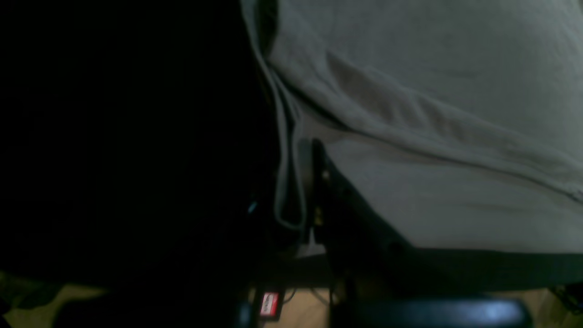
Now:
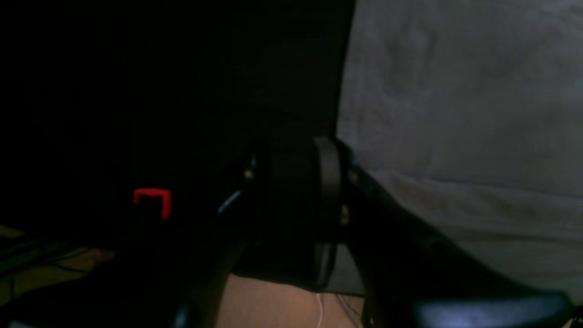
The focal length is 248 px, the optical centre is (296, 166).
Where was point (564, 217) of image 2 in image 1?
[449, 164]
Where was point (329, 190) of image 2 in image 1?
moved
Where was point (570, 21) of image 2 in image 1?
out of view
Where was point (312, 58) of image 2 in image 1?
out of view
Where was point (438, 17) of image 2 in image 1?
out of view
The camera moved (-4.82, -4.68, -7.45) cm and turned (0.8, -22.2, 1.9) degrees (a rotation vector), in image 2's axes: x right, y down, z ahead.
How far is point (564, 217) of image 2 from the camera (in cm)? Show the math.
Match in image 1: (449, 164)
Lens distortion: too large to triangulate
Estimated depth ~ 20.4 cm
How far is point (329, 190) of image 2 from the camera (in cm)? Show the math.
Match in image 1: it moved, so can't triangulate
Estimated depth ~ 8.4 cm
